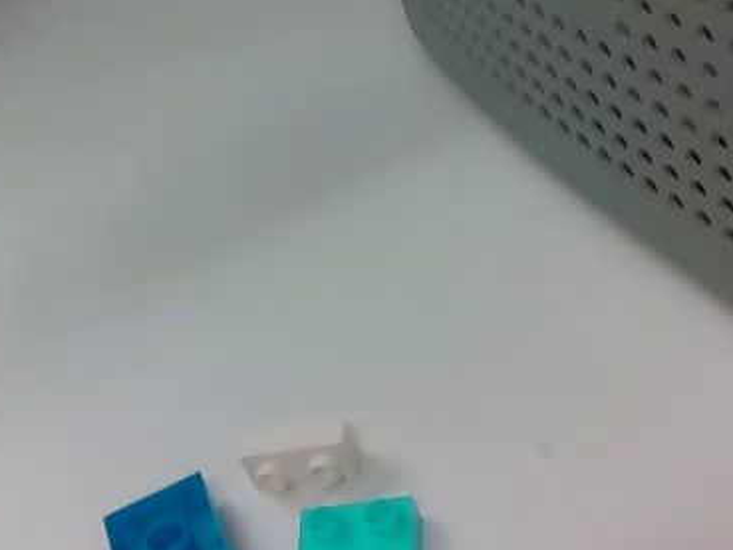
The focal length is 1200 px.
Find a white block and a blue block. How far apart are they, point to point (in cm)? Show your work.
White block: pixel (316, 453), depth ≈ 34.7 cm
Blue block: pixel (169, 543), depth ≈ 33.7 cm
Offset in the image plane ≈ 4.8 cm
Depth offset = 34.7 − 33.7 = 1.0 cm
Straight-line distance = √(offset in the image plane² + depth offset²) = √(4.8² + 1.0²) = 4.9 cm
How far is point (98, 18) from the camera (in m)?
0.646
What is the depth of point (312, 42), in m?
0.540
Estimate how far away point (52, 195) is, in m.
0.525
